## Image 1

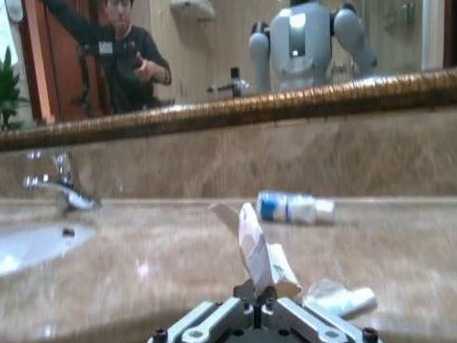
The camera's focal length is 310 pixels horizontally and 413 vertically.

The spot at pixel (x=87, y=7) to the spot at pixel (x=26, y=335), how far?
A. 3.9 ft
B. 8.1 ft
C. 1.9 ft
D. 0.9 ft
B.
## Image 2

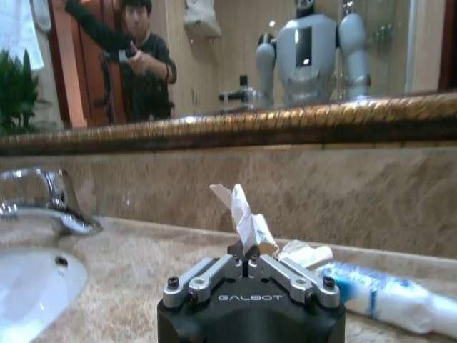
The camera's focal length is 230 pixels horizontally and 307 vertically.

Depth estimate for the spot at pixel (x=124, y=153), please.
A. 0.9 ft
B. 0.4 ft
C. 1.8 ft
C.
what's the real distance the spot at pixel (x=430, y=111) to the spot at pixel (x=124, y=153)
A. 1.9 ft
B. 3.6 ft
A.
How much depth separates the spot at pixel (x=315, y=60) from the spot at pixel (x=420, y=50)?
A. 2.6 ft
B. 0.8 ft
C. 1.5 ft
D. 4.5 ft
C.
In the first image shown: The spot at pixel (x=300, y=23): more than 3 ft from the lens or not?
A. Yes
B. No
A.
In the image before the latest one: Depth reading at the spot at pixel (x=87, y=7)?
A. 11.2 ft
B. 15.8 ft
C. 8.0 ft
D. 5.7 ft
C.
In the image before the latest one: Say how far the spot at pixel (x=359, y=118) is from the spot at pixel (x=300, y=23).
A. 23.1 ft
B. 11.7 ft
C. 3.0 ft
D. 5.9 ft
C.
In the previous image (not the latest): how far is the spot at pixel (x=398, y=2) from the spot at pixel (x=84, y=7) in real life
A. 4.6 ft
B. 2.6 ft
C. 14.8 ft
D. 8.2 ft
D.
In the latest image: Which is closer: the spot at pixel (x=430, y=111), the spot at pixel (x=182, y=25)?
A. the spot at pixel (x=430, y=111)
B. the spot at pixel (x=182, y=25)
A.
